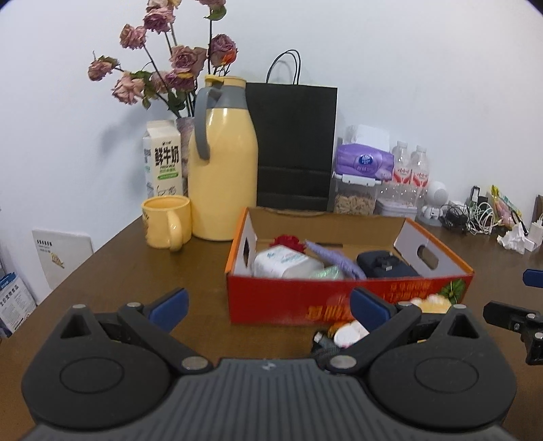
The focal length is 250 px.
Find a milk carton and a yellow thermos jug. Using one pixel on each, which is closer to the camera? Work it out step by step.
Milk carton: pixel (163, 138), depth ≈ 48.8 cm
Yellow thermos jug: pixel (223, 146), depth ≈ 41.6 cm
Depths: 41.6 < 48.8
Closer: yellow thermos jug
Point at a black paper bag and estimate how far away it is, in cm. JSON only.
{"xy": [293, 118], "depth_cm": 53.1}
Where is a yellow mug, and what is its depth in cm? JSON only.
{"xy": [166, 215], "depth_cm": 40.6}
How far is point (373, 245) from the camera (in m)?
0.482
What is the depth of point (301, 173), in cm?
57.1
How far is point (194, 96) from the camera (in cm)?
49.1
